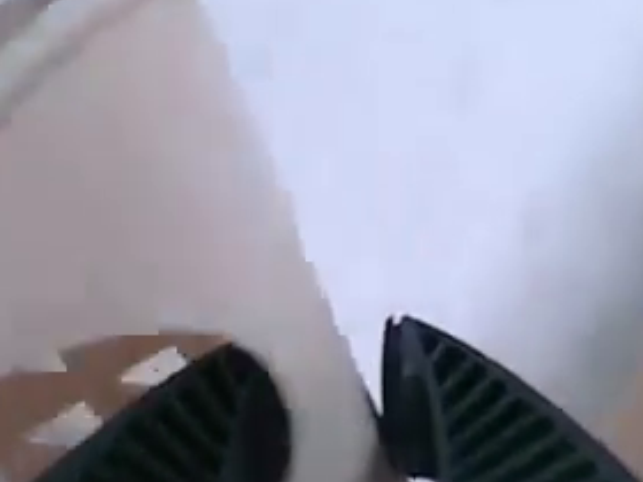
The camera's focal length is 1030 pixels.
How far away from the viewer does the surface at (393, 191) sit?
1) 21 centimeters
2) 12 centimeters
1)

How far back from the lens is the surface at (412, 19)?
1) 21 centimeters
2) 3 centimeters
3) 11 centimeters
4) 6 centimeters
1)

The surface at (444, 83) — depth?
1) 11 centimeters
2) 21 centimeters
2)

Q: distance between the surface at (625, 166) and the surface at (393, 191)?
1) 5 centimeters
2) 1 centimeter
3) 2 centimeters
4) 3 centimeters
1)

Please report the distance between the lens and the surface at (513, 113).
1) 13 centimeters
2) 21 centimeters
2)

Give me the range from the camera to the surface at (217, 432).
1) 17 centimeters
2) 11 centimeters
2)

depth check: the surface at (327, 389) beyond the surface at (625, 166)?
1) No
2) Yes
1)

